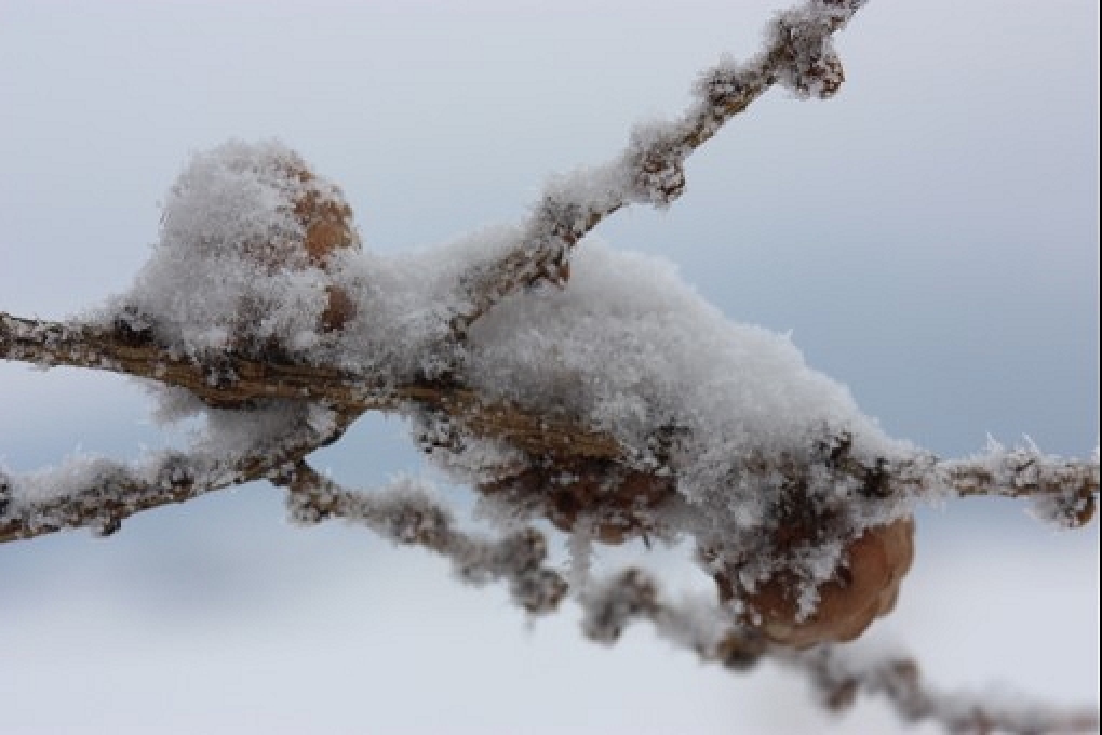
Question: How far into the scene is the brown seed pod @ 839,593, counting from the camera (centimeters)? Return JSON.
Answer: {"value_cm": 18.6}

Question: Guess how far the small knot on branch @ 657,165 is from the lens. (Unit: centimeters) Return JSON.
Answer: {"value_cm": 16.8}

